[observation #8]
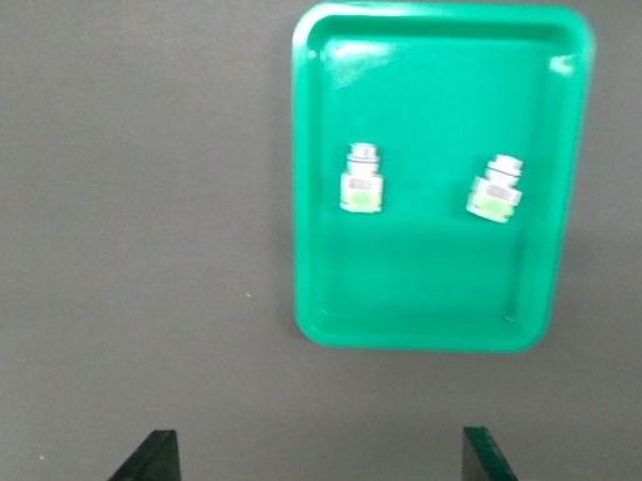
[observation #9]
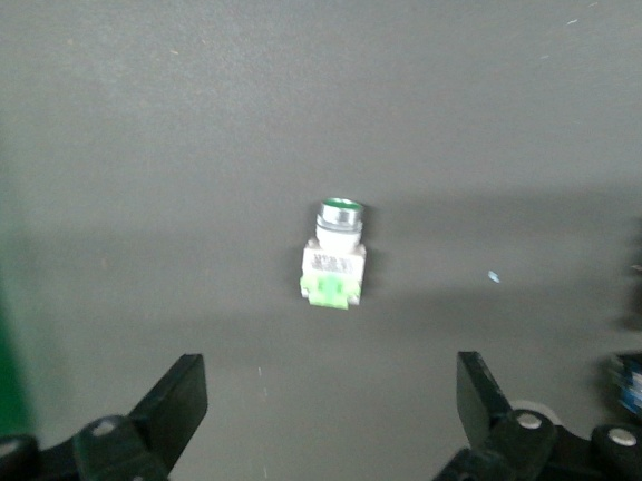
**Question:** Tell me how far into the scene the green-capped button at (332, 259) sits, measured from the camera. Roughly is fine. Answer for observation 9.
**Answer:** About 26cm.

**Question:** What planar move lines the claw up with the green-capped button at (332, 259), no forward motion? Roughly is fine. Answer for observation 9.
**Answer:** Roughly 1cm to the left and 3cm up.

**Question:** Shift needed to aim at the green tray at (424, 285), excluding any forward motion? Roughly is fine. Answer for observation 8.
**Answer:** 9cm to the right and 2cm up should do it.

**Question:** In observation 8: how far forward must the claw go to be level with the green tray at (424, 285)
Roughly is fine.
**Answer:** Looks like 37cm.

